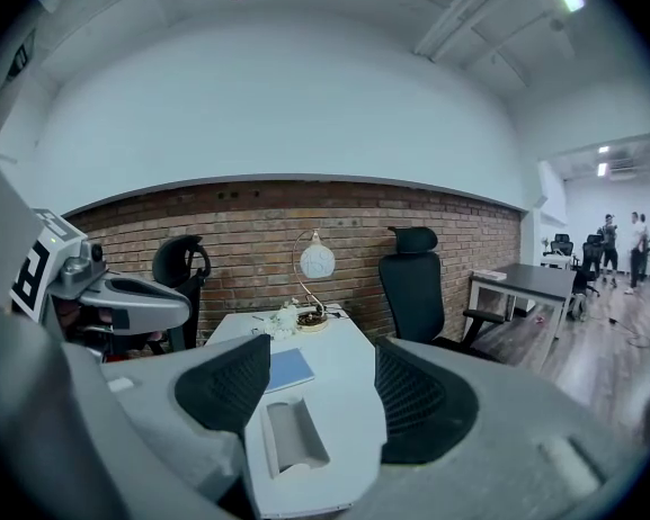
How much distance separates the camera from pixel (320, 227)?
The depth is 915 mm.
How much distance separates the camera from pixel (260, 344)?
The depth is 84 mm.
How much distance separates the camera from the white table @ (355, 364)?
The depth is 457 mm.
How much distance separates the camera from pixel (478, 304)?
The depth is 1189 mm.
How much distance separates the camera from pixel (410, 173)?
The depth is 859 mm.
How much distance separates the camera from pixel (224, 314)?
The depth is 845 mm.
